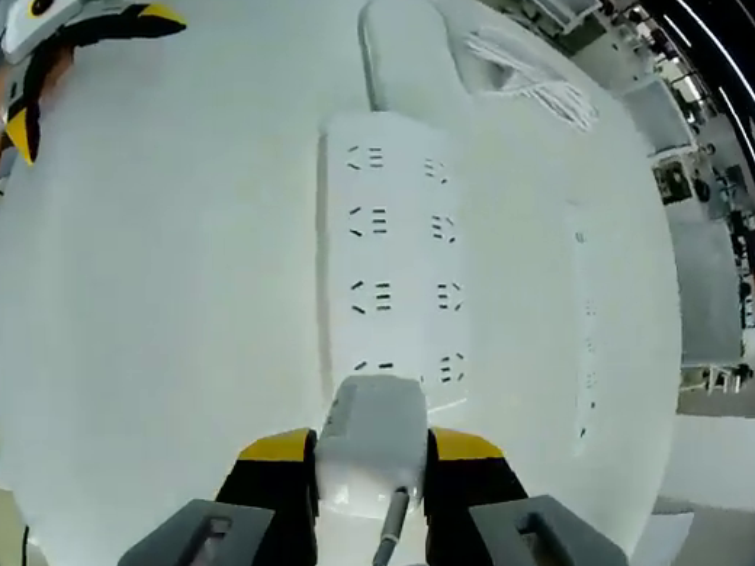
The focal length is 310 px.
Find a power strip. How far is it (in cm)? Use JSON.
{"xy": [395, 250], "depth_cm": 18.3}
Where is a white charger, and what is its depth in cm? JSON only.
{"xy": [372, 443], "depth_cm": 8.7}
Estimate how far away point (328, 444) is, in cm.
8.5
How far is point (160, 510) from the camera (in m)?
0.137
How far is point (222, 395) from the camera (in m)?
0.166
